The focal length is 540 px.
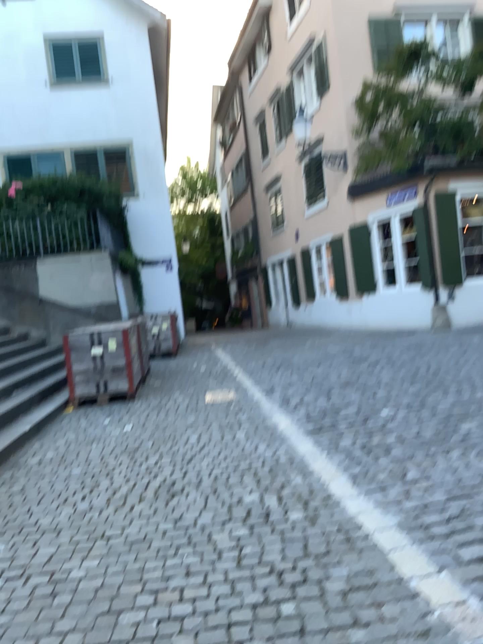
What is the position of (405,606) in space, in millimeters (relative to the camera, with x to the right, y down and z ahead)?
(639, 1131, 2107)

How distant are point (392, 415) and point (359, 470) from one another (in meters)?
1.24

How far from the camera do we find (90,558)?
2.75 m

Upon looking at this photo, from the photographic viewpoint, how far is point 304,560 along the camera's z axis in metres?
2.53

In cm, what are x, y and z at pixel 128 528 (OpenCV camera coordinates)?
(-63, 121, 307)

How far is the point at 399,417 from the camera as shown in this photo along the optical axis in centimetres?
457

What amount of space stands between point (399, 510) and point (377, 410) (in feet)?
6.68

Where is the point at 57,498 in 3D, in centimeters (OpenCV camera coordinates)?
(-123, 123, 365)

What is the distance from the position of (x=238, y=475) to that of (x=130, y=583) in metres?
1.40

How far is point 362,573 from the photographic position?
93.2 inches

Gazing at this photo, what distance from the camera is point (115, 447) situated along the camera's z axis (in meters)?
4.70

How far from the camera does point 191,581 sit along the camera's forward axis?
96.3 inches

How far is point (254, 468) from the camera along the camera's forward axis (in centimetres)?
390

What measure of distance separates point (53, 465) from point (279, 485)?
1991 millimetres

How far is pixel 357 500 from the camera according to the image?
3117 millimetres

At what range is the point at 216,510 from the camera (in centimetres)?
321
